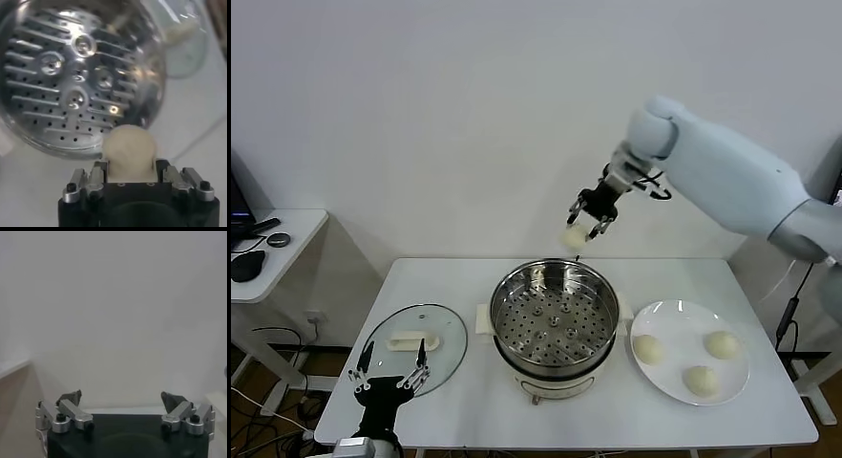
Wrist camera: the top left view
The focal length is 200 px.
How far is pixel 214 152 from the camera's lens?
0.569m

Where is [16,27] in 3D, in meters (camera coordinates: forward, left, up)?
(0.354, 0.165, 0.147)

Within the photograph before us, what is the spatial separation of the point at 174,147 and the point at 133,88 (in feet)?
1.091

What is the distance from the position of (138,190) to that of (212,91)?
0.709m

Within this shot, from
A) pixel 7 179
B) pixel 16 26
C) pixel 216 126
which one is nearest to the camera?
pixel 16 26

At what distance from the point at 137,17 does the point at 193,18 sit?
41.8 centimetres

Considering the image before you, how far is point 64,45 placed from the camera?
0.388 m

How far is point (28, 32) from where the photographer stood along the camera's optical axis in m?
0.363

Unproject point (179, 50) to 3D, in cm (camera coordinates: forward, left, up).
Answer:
(67.6, -22.1, 21.0)

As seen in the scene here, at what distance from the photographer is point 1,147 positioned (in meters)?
0.294

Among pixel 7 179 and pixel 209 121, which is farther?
pixel 209 121

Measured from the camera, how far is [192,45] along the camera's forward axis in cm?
70.4

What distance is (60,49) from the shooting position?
38.5 centimetres

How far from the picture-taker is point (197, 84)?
717 millimetres

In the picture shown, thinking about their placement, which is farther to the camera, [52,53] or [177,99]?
[177,99]

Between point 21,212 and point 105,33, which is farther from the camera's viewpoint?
point 21,212

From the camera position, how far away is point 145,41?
1.345 feet

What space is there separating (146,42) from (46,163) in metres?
0.362

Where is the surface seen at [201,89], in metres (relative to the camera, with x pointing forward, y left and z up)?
(0.724, -0.319, 0.088)

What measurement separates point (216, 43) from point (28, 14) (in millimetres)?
687

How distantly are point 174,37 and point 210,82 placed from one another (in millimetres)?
226

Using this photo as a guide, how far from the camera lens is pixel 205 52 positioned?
73.9 centimetres

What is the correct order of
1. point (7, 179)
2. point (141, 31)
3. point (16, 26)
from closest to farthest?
1. point (16, 26)
2. point (141, 31)
3. point (7, 179)
